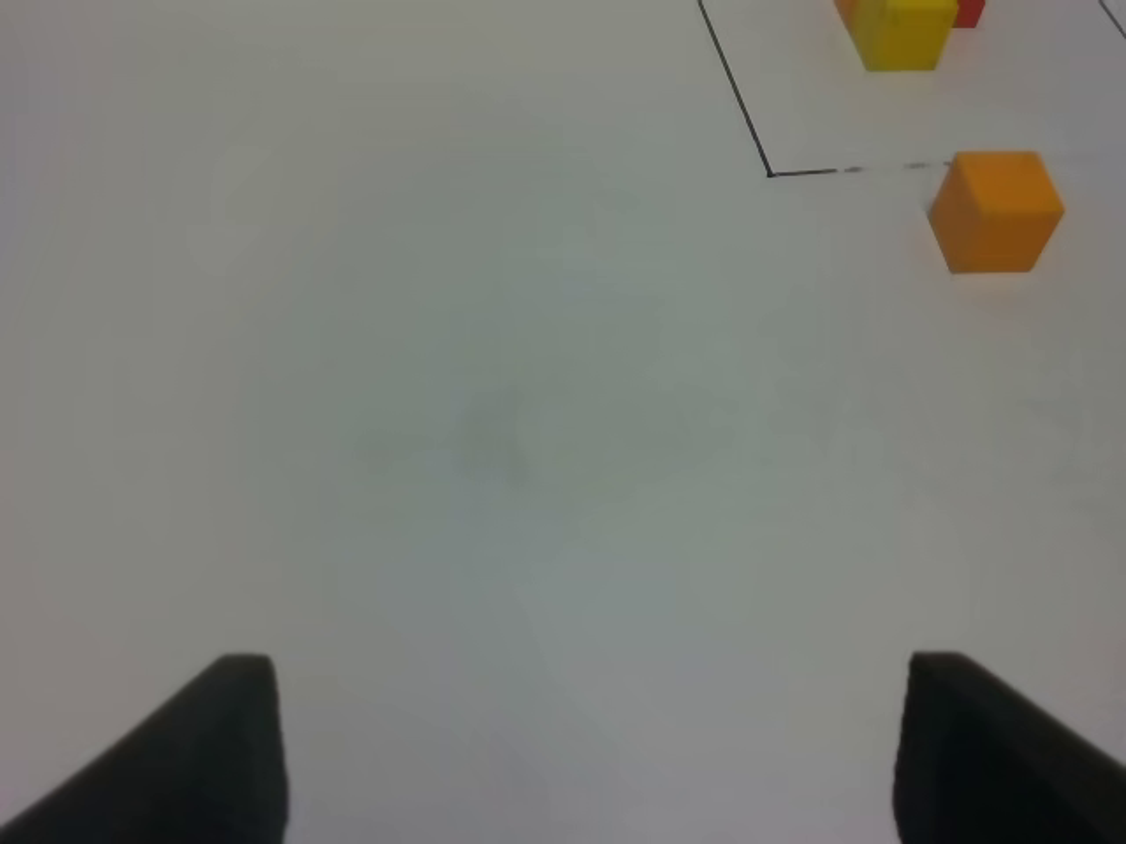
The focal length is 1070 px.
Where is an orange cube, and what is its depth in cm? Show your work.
Pixel: (998, 211)
Endpoints: (929, 212), (1063, 212)
Span in pixels = 1063 - 929 = 134 px
Real span ~ 6.2 cm
Distance = focal length * real span / span in pixels = 1070 * 6.2 / 134 = 49.5 cm
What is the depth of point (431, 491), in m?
0.422
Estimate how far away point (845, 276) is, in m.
0.502
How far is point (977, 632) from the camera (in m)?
0.395
